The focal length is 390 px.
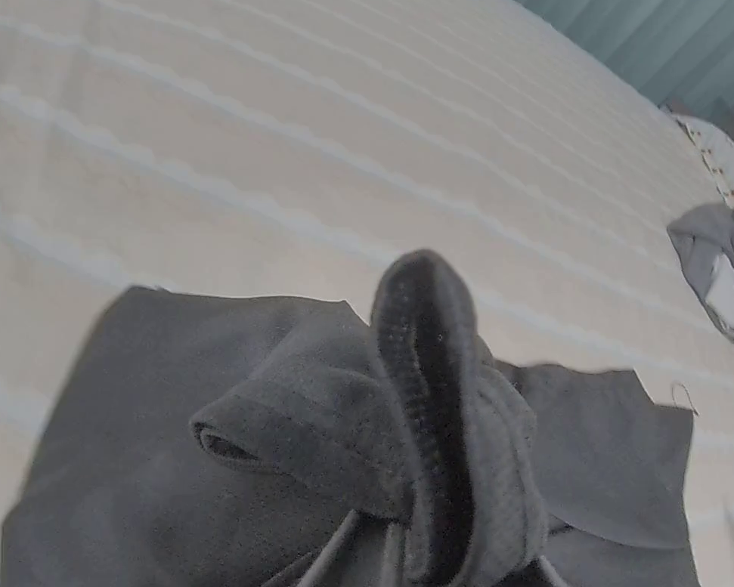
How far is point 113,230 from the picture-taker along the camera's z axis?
195 millimetres

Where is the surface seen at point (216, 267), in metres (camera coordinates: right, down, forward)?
(-0.082, -0.014, 0.209)

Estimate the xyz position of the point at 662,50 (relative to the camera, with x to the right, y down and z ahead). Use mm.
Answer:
(1118, -948, 1087)

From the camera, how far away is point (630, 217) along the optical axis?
44.5 centimetres

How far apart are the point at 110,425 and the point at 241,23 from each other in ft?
1.168

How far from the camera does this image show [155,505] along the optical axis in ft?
0.436

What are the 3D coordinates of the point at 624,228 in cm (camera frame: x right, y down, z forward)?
(31.8, -8.0, 41.8)

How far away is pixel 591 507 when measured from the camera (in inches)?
7.98

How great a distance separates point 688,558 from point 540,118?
0.531 m

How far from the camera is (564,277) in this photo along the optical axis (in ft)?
1.045

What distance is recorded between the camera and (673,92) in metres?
1.212

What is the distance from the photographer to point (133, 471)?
138 mm

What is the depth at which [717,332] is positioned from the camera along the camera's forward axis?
404 mm

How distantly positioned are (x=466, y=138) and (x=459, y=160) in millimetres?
42

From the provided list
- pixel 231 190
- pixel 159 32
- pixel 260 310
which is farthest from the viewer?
pixel 159 32

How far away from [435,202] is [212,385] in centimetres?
21.3

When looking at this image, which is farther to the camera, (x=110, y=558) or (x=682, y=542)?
(x=682, y=542)

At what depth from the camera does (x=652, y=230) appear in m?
0.456

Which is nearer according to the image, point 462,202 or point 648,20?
point 462,202

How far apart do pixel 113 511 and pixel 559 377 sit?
0.253 meters

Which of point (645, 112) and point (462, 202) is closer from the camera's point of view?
point (462, 202)

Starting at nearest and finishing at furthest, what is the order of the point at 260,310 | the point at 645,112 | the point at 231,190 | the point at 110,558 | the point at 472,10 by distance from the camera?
the point at 110,558
the point at 260,310
the point at 231,190
the point at 472,10
the point at 645,112

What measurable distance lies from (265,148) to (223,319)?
0.447ft
